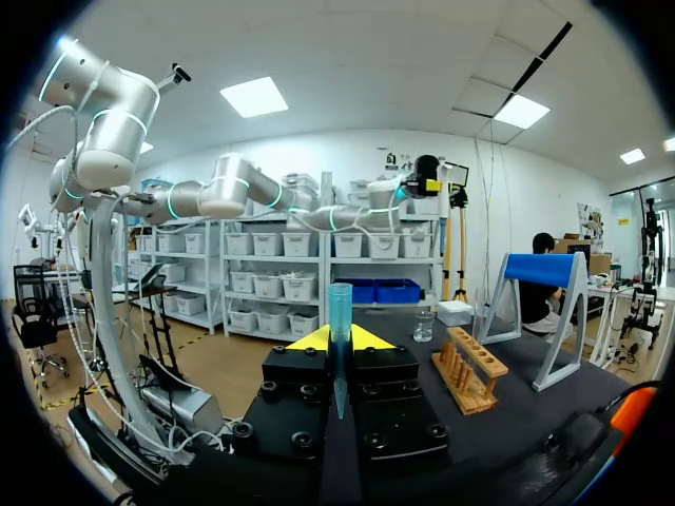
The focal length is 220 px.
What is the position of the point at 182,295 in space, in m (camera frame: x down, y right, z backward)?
(0.706, -2.251, -2.518)

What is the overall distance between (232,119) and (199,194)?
2.464m

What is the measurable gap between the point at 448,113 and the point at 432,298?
7.005 feet

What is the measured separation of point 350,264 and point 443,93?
7.298 ft

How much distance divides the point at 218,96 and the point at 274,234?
1.716m

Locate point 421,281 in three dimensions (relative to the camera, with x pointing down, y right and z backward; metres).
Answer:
(0.434, 0.958, -2.540)

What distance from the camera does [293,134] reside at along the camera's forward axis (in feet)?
9.092

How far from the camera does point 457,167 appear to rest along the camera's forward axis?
5.760ft

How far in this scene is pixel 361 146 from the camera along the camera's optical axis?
266.6cm

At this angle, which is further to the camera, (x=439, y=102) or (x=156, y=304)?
(x=156, y=304)

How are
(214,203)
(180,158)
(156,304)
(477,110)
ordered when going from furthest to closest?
(180,158), (156,304), (477,110), (214,203)

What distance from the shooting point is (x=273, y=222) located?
8.518ft

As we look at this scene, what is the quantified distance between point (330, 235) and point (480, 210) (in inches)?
77.51

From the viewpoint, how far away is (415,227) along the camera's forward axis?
202.2cm

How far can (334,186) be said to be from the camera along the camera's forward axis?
2.671 m

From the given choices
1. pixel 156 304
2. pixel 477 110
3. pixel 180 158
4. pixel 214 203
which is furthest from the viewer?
pixel 180 158

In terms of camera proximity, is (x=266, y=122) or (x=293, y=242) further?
(x=266, y=122)

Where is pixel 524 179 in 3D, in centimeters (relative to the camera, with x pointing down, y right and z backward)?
(-100.0, 276.4, -240.3)

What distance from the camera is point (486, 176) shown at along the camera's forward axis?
2.474 metres

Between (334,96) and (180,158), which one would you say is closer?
(334,96)

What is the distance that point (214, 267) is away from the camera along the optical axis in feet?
8.448

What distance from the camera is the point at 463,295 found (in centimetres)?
203.2

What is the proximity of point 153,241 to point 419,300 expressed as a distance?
3.516m
